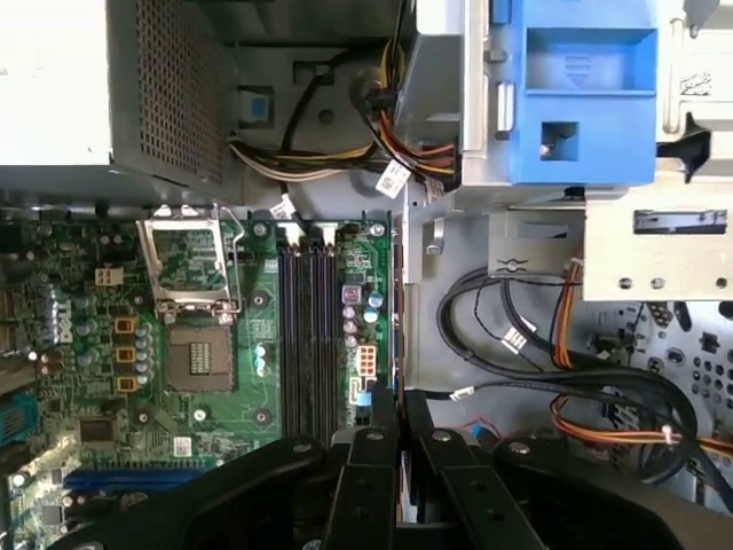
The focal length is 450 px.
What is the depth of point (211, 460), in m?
0.289
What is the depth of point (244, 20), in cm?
24.7
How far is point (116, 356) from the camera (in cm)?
28.1
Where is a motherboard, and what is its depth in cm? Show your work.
Location: (154, 390)
Endpoints: (32, 383), (373, 383)
Size in the image = 373 − 32 = 341 px
Actual size ≈ 21.5 cm
Depth = focal length × actual size ÷ size in the image = 450 × 21.5 ÷ 341 = 28.4 cm
